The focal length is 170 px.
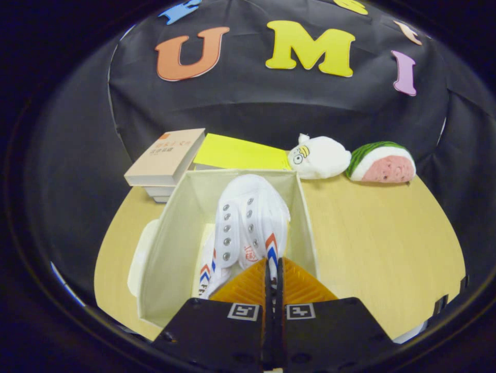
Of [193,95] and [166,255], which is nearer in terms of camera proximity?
[166,255]

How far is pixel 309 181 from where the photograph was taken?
17.80 inches

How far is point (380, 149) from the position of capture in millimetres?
367

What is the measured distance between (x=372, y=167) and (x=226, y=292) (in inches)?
19.61

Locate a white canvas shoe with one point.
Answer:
(248, 217)

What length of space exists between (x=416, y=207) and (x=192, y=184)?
654mm

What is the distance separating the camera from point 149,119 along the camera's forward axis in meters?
0.578

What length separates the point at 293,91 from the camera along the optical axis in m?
0.509

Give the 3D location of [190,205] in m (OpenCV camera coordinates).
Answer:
(-0.102, 0.035, 0.276)

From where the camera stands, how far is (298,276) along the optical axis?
100 mm

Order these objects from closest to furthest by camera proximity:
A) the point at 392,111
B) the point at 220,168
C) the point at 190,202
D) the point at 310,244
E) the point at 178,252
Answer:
the point at 310,244, the point at 178,252, the point at 190,202, the point at 220,168, the point at 392,111

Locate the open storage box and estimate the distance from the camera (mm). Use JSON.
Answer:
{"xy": [168, 243], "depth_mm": 196}

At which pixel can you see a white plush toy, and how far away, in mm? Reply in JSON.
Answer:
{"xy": [317, 157], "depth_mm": 405}

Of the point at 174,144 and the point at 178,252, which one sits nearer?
the point at 178,252

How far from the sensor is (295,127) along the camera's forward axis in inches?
24.41

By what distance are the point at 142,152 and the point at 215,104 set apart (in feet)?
1.477

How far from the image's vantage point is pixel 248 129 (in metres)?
0.640

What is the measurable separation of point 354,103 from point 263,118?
1.297ft

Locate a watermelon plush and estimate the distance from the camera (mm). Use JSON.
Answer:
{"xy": [385, 163], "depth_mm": 365}

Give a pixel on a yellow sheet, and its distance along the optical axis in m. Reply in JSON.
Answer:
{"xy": [240, 153], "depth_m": 0.454}

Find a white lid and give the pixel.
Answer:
(139, 259)

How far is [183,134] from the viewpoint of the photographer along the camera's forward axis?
19.81 inches

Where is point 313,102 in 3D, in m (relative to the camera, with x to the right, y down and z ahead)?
(0.238, -0.377, 0.531)
